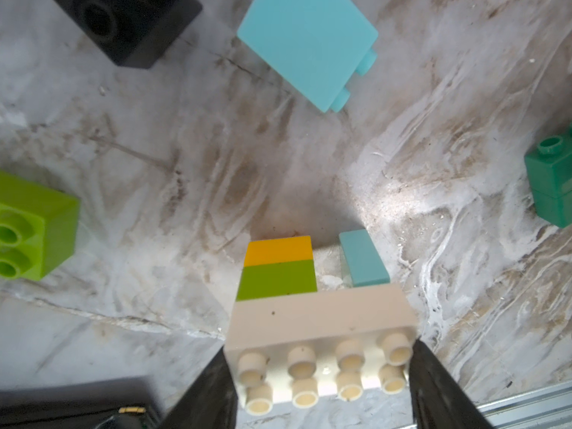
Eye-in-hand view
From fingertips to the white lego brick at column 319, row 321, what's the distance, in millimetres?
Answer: 18 millimeters
